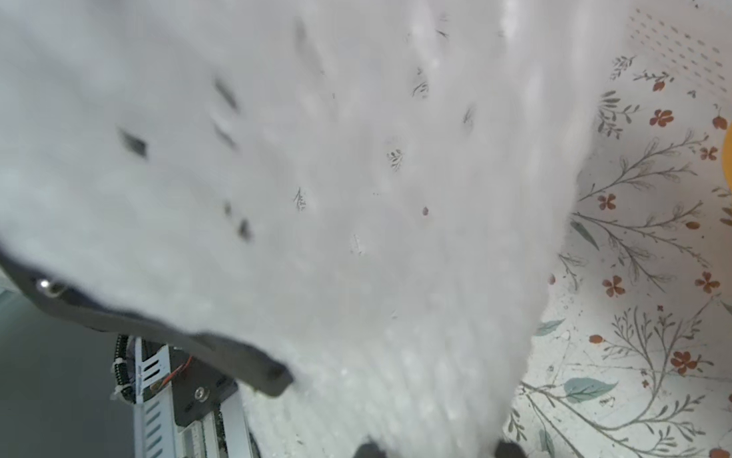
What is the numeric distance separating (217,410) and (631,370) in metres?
0.341

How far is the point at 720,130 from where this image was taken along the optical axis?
286 mm

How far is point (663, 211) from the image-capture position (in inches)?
11.18

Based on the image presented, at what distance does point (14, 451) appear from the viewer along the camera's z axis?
1.791 feet

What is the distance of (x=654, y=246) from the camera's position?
27.8cm

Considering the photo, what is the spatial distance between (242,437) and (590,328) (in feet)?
0.952

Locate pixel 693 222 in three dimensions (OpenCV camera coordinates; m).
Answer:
(0.222, -0.004, 0.270)

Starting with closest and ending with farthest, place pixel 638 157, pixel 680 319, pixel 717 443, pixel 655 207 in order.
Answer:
pixel 717 443, pixel 680 319, pixel 655 207, pixel 638 157

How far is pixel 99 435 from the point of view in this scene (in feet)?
1.597

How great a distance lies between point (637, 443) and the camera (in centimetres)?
23.7

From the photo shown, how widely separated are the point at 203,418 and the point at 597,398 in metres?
0.332

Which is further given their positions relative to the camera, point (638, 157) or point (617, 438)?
point (638, 157)

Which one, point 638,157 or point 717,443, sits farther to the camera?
point 638,157

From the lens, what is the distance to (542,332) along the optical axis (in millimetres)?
294

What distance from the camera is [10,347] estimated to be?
2.166 feet

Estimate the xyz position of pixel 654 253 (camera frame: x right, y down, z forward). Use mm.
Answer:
(196, 15, 275)

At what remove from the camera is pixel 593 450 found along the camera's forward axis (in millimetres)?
248

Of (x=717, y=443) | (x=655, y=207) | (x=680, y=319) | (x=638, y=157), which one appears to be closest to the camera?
(x=717, y=443)

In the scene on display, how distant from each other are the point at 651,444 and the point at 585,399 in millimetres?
42

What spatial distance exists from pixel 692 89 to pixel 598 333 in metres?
0.193

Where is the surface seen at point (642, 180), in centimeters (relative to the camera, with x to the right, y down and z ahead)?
(20.6, -3.4, 30.2)
